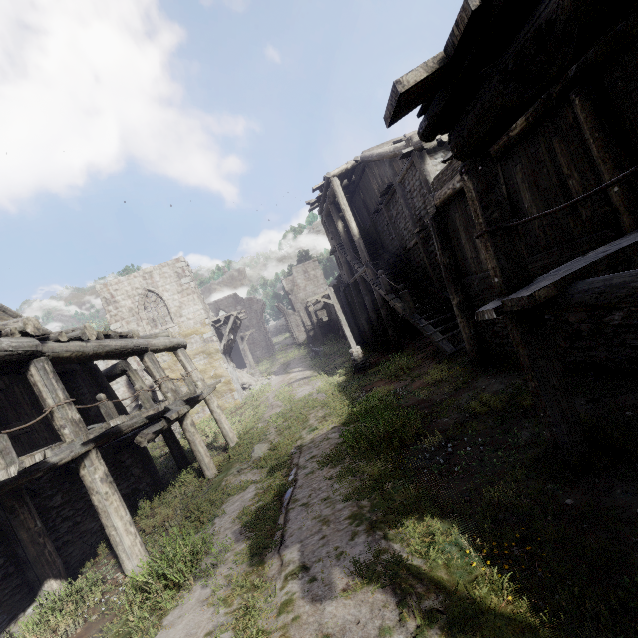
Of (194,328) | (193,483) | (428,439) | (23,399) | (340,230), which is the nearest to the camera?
(428,439)

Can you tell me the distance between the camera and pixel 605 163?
4438mm

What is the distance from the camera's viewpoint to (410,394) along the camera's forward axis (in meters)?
9.86

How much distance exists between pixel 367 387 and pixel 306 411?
2673 millimetres

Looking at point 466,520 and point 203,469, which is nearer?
point 466,520

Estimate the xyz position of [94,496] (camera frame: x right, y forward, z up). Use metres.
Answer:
(-4.31, 6.12, -3.41)

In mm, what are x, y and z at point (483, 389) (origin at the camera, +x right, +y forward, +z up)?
(4000, 7734, -1704)

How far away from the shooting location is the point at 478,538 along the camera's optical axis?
132 inches

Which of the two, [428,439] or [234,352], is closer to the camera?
[428,439]

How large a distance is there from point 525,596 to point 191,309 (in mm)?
22760

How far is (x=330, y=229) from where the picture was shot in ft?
72.7

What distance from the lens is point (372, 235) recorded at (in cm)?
2120

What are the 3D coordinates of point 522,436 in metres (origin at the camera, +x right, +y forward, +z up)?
(3.32, 5.19, -1.90)

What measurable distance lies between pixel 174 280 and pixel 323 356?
43.4 ft

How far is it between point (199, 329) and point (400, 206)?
50.5ft

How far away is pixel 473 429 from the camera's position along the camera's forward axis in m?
6.07

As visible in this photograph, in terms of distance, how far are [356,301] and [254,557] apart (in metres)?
18.3

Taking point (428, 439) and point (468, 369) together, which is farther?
point (468, 369)

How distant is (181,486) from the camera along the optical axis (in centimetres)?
1032

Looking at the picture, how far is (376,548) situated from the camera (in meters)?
3.74

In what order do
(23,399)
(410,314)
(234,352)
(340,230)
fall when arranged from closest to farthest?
(23,399) → (410,314) → (340,230) → (234,352)

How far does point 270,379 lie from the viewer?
27.2 meters

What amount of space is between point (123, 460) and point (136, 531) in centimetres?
447
